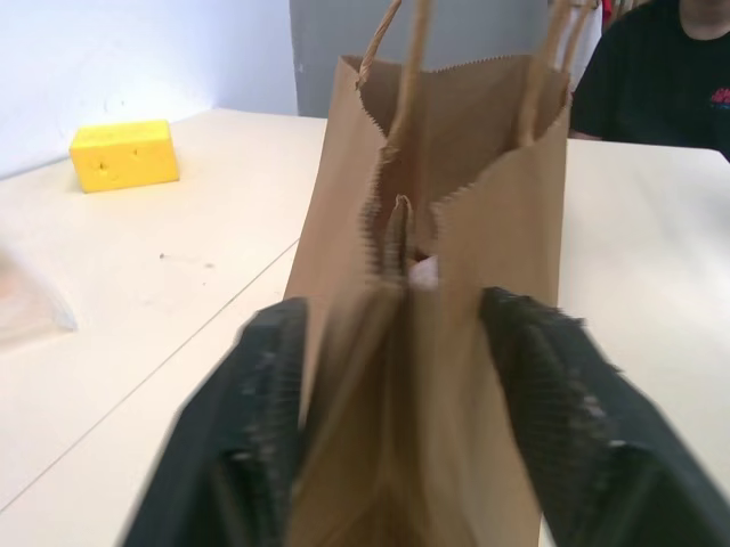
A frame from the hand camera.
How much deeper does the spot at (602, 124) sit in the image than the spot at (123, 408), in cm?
72.6 cm

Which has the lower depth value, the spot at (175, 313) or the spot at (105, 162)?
The spot at (175, 313)

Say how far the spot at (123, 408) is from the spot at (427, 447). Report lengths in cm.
19.9 cm

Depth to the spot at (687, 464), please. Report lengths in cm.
6.1 cm

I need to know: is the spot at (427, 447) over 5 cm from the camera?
Yes

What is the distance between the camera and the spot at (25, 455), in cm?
20.9 cm

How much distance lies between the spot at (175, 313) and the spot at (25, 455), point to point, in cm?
11.1 cm

